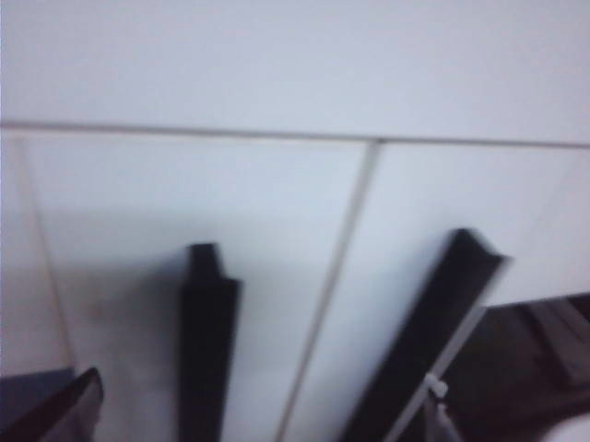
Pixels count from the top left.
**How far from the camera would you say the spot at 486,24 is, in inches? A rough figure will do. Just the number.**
3

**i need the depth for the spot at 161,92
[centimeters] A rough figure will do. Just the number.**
7

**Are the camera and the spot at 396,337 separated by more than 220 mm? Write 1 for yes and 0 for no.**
0

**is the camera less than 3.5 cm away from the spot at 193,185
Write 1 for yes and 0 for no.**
0

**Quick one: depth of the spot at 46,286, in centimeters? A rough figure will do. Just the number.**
9

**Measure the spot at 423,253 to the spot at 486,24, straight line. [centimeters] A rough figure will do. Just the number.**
6

